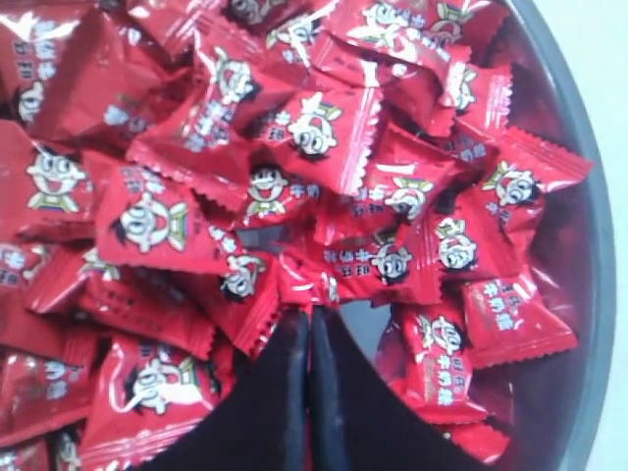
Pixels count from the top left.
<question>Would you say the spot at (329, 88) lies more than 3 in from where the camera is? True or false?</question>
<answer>true</answer>
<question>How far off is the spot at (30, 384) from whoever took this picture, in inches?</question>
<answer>4.2 in</answer>
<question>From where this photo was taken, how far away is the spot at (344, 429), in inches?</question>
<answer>2.7 in</answer>
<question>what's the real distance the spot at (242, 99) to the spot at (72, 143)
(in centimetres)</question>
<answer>4.2 cm</answer>
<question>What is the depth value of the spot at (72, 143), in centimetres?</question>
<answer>11.5 cm</answer>
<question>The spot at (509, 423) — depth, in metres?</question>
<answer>0.149 m</answer>
